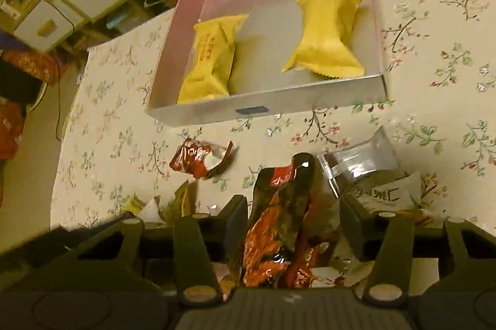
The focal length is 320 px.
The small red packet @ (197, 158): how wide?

36 mm.

